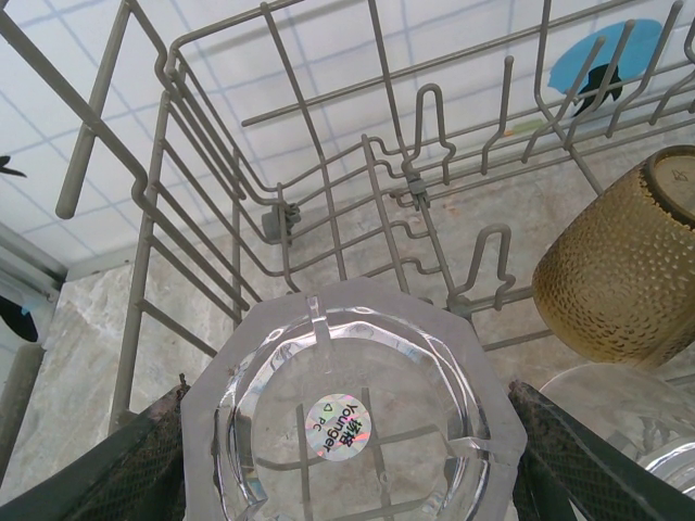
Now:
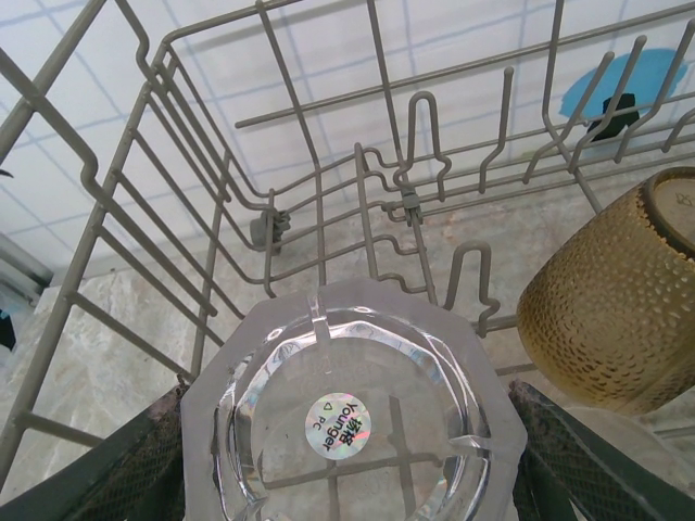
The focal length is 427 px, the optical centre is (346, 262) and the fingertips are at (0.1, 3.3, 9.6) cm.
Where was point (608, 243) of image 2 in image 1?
[617, 221]
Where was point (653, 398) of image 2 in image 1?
[665, 353]
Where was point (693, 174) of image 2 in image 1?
[685, 151]
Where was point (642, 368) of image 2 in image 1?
[656, 328]
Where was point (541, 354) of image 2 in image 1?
[561, 325]
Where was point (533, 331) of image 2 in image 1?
[552, 305]
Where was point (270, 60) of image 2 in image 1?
[277, 58]
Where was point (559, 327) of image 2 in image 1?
[577, 299]
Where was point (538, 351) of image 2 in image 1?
[557, 322]
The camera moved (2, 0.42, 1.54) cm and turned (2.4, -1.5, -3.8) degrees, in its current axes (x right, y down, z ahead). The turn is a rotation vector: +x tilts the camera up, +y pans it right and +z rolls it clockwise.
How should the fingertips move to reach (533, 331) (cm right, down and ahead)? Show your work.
Same point in image 1: (552, 305)
Lens distortion: small
Corrected for the turn = (552, 305) rotated by (-2.4, 1.5, 3.8) degrees = (563, 338)
Disparity in x = 563 - 533 = 30 px
Pixels from centre = 563 - 346 = 217 px
Depth = (focal length × move right - pixels from centre × move ahead) / disparity = (427 × 2 - 217 × 1.54) / 30 = (854 - 334.18) / 30 = 519.82 / 30 = 17.3 cm
Right of the camera = (x - centre x) × depth / focal length = (533 - 346) × 17.3 / 427 = 7.6 cm
Down from the camera = (y - centre y) × depth / focal length = (331 - 262) × 17.3 / 427 = 2.8 cm
From the fingertips = (right, down, depth) - fingertips = (7.6, 2.8, 17.3) - (0.1, 3.3, 9.6) = (7.5, -0.5, 7.7) cm
Between the fingers? no
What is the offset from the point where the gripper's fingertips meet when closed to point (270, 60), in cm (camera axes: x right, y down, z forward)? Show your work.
Same point in image 1: (277, 58)
Lens distortion: small
Corrected for the turn = (277, 58) rotated by (-2.4, 1.5, 3.8) degrees = (302, 77)
Disparity in x = 302 - 270 = 32 px
Pixels from centre = 302 - 346 = -44 px
Depth = (focal length × move right - pixels from centre × move ahead) / disparity = (427 × 2 - (-44) × 1.54) / 32 = (854 - (-67.76)) / 32 = 921.76 / 32 = 28.8 cm
Right of the camera ≈ -5.1 cm
Down from the camera ≈ -13.8 cm
From the fingertips = (right, down, depth) - fingertips = (-5.1, -13.8, 28.8) - (0.1, 3.3, 9.6) = (-5.2, -17.1, 19.2) cm
Between the fingers? no
